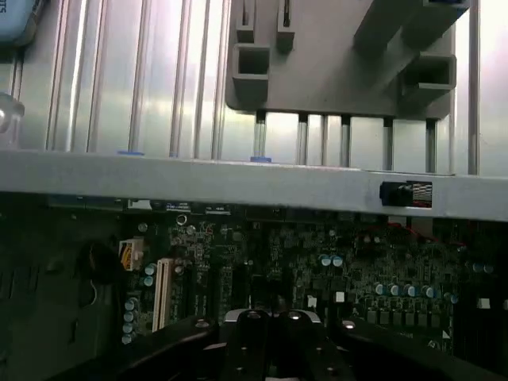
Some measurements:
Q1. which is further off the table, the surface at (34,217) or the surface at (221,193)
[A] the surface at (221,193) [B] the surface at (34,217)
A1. [A] the surface at (221,193)

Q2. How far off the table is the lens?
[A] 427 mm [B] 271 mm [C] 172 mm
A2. [B] 271 mm

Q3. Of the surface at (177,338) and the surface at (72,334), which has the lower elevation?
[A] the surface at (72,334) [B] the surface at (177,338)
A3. [A] the surface at (72,334)

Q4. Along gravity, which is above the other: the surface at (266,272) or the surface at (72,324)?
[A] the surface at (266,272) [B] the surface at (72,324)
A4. [B] the surface at (72,324)

